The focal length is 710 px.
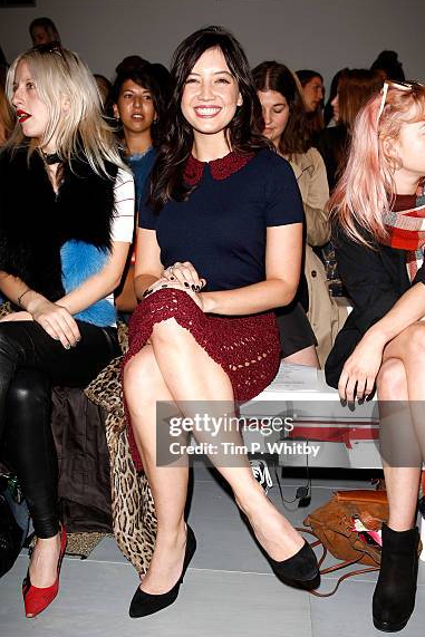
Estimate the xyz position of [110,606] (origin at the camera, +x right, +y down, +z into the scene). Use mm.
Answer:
(-269, 762, 1864)

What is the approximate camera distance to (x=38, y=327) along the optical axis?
2.04m

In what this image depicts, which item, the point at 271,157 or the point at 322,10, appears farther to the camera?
the point at 322,10

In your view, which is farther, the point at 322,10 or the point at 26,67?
the point at 322,10

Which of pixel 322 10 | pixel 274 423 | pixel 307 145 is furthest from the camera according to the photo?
pixel 322 10

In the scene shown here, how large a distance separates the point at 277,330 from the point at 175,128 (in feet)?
2.27

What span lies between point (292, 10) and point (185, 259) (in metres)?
5.55

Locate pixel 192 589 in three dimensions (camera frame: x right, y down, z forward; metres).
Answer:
(-0.06, 0.75, 1.94)

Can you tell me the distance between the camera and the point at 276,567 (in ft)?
5.76

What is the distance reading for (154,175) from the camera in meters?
2.17

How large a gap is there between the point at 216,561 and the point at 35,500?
572 millimetres

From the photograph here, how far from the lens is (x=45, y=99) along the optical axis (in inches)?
83.8

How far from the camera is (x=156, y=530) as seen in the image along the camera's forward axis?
198 cm

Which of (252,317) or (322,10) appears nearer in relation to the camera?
(252,317)

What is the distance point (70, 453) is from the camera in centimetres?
225

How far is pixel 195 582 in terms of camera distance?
1.97 m

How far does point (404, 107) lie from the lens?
75.0 inches

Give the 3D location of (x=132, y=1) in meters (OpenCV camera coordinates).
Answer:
(-0.79, -3.11, 6.93)

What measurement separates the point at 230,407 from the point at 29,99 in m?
1.13

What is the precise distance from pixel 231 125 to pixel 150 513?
1163mm

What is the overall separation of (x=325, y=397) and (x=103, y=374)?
66 cm

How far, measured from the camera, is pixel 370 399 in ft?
6.52

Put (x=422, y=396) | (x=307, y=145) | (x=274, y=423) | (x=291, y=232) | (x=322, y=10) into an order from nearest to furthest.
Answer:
(x=422, y=396)
(x=291, y=232)
(x=274, y=423)
(x=307, y=145)
(x=322, y=10)
